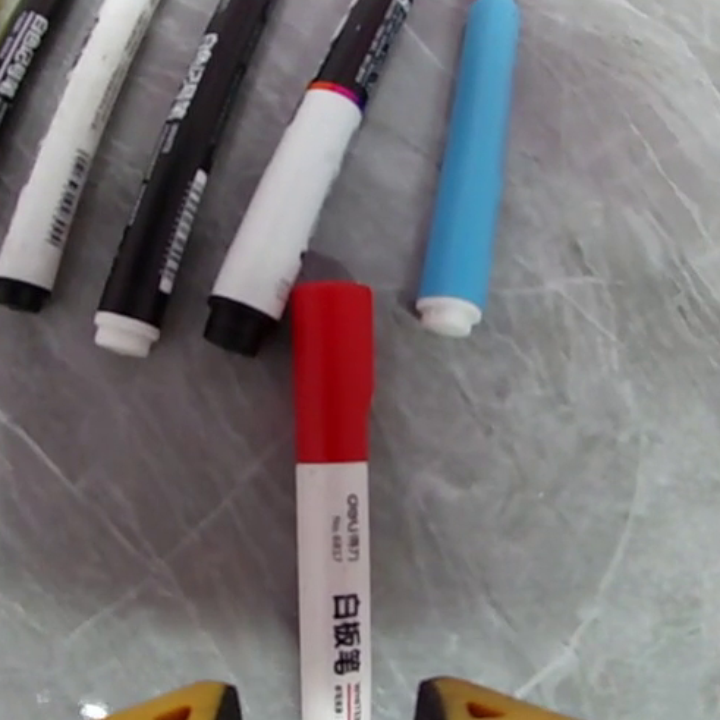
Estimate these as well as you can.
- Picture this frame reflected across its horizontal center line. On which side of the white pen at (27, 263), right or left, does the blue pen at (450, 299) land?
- Right.
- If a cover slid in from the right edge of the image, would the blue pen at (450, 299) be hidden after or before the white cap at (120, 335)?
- Before.
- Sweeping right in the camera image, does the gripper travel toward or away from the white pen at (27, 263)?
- Away from.
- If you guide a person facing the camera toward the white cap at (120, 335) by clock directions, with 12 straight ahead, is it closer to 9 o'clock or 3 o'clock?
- 3 o'clock.
